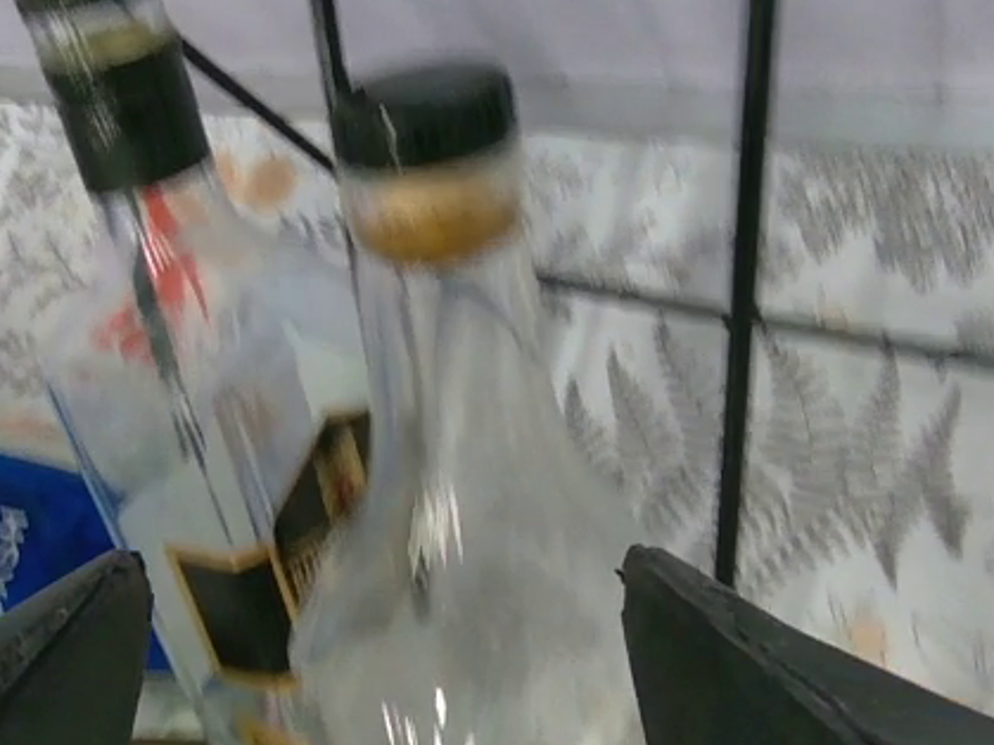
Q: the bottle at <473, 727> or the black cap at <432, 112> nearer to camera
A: black cap
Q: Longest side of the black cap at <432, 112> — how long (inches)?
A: 1.1
